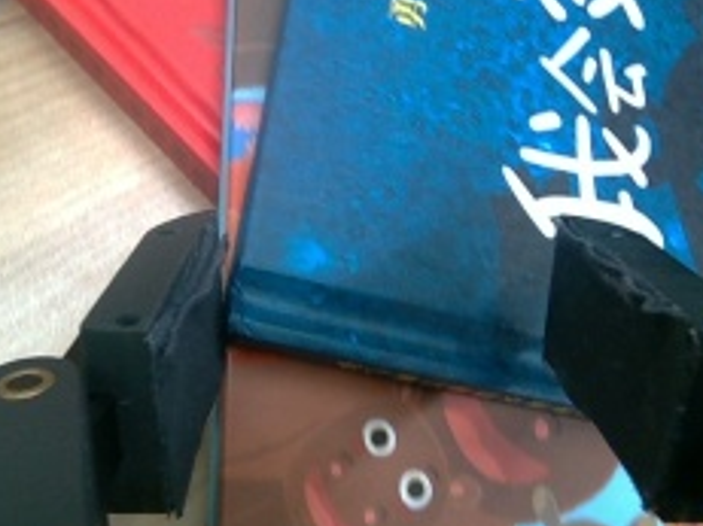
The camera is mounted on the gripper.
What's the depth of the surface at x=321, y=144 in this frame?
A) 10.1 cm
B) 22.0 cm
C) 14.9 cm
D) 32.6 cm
A) 10.1 cm
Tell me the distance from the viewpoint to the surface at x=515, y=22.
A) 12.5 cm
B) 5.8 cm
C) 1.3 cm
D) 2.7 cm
A) 12.5 cm
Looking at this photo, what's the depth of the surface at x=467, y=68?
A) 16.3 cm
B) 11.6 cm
B) 11.6 cm
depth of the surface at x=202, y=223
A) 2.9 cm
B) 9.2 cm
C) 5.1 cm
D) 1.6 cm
B) 9.2 cm
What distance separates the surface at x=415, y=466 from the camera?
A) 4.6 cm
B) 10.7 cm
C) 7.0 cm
B) 10.7 cm
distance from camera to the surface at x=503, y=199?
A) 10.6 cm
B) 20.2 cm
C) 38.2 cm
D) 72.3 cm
A) 10.6 cm
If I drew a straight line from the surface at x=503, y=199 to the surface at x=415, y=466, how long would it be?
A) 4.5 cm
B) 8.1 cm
A) 4.5 cm
